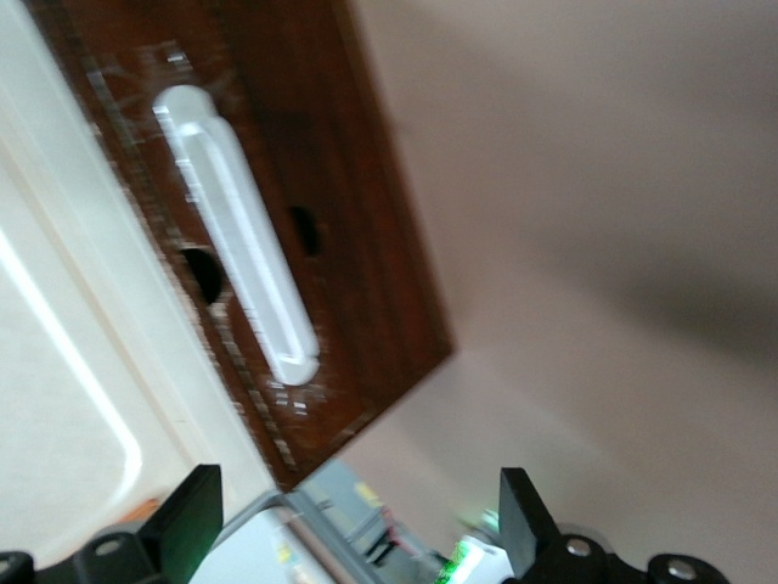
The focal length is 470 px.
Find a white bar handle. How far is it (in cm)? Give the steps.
Position in the image: (237, 232)
Edge pixels: (178, 87), (308, 380)
Span in the image = √((308 - 178)² + (380 - 87)²) = 321 px
True span ≈ 21.0 cm
Distance = focal length · true span / span in the image = 470 · 21.0 / 321 = 30.7 cm
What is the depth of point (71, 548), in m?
0.473
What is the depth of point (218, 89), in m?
0.294
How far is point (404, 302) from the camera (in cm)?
41.2
